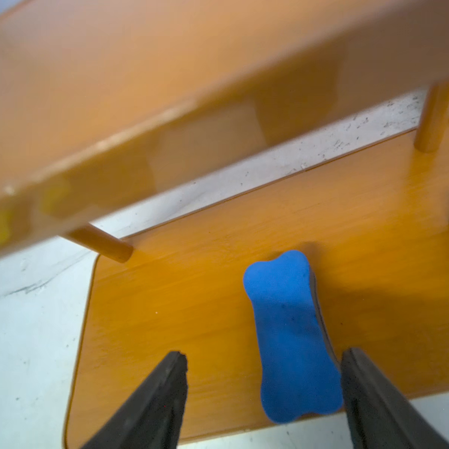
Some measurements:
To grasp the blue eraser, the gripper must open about 3.3 cm.
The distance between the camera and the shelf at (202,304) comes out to 16.6 cm.
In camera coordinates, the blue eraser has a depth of 12.0 cm.
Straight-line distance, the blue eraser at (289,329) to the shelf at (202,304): 6.9 cm.
